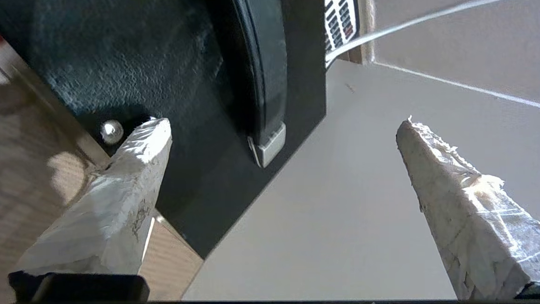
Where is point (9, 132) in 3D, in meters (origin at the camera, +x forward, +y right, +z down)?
(0.215, -0.194, -0.015)

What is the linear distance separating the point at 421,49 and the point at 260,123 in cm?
40.3

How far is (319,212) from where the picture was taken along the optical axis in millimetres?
490

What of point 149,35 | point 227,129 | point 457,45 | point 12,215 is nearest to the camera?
point 149,35

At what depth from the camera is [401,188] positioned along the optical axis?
0.46 m

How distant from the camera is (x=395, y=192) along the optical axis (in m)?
0.46

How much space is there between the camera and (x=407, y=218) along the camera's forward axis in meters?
0.44

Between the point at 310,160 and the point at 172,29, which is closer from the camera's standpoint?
the point at 172,29

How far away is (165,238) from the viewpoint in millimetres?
414

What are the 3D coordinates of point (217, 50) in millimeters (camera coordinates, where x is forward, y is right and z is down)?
(142, -25, -48)

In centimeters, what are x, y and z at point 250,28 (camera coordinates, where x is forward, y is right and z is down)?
(12.6, -0.8, -5.2)

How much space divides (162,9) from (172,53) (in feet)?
0.06

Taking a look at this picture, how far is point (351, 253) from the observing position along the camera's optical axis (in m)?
0.45

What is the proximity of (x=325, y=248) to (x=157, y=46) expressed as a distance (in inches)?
16.48

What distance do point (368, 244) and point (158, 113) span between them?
0.40m

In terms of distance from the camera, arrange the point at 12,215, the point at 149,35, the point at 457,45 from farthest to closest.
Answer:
the point at 457,45
the point at 12,215
the point at 149,35

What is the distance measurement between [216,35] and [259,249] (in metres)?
0.42

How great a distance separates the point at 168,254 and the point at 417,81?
1.592 feet

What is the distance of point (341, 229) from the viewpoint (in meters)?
0.47

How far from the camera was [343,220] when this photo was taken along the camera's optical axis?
474 mm

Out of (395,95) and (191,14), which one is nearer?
(191,14)

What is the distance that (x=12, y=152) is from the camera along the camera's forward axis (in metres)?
0.22

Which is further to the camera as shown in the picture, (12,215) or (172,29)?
(12,215)
